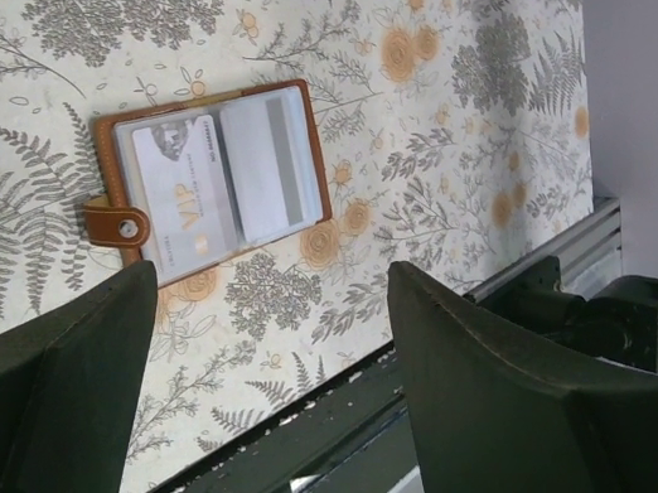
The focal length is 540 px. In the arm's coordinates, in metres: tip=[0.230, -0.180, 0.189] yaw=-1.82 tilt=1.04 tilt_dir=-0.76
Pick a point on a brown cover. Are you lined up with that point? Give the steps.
Brown cover: pixel (100, 237)
Going straight down, the gripper lands at: (64, 225)
Offset right in the image ≈ 0.013 m
Offset up in the image ≈ -0.006 m
Image right, in the arm's axes = (cos(yaw), sin(yaw)) = (cos(-1.82), sin(-1.82)) = (-0.247, -0.969)
Image up, in the arm's axes = (-sin(yaw), cos(yaw)) = (0.969, -0.247)
Move = offset right × image right + offset up × image up = 0.013 × (-0.247, -0.969) + (-0.006) × (0.969, -0.247) = (-0.009, -0.011) m
New position = tip + move = (0.230, -0.180) + (-0.009, -0.011) = (0.221, -0.191) m
Length of the move = √((-0.009)² + (-0.011)²) = 0.014 m
Lined up (within 0.02 m)? 0.014 < 0.02, so yes
